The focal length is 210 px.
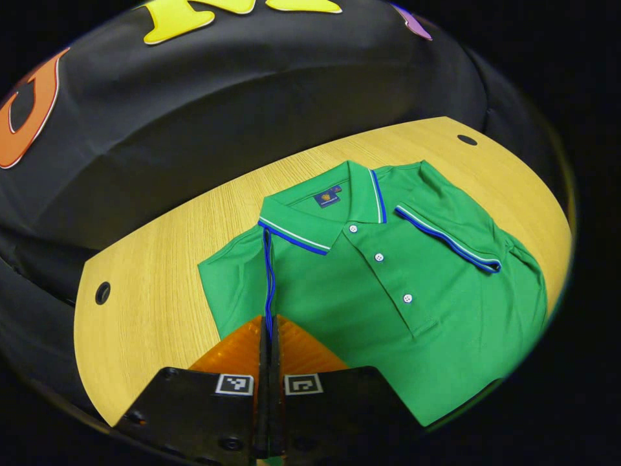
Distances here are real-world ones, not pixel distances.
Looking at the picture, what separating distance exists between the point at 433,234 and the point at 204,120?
33.2cm

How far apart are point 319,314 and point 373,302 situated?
4.8 centimetres

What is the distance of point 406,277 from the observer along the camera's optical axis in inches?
6.74

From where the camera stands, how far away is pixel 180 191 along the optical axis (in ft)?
0.987

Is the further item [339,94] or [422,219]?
[339,94]

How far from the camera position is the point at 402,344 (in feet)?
0.435

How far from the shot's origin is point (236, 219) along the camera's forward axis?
0.271 m

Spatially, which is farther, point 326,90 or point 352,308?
point 326,90

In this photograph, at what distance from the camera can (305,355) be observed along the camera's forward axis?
3.49 inches

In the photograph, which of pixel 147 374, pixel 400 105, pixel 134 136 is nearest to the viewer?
pixel 147 374

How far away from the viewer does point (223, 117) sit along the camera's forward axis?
9.28 inches

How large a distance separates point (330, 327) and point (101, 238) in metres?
0.458

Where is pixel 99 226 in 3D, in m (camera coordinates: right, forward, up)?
(-0.400, 0.240, 0.017)

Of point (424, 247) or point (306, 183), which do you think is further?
point (306, 183)

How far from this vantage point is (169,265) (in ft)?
0.765

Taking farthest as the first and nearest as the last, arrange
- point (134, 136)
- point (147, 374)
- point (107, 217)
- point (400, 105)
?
1. point (400, 105)
2. point (107, 217)
3. point (134, 136)
4. point (147, 374)

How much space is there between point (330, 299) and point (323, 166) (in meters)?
0.234

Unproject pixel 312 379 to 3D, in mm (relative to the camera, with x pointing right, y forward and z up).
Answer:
(4, 61, -64)

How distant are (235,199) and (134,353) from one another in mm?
297

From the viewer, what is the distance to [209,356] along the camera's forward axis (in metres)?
0.077

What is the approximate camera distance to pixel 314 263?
7.94 inches

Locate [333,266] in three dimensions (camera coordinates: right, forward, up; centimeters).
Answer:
(2.3, 19.6, -3.7)

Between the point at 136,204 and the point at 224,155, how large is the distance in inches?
7.56
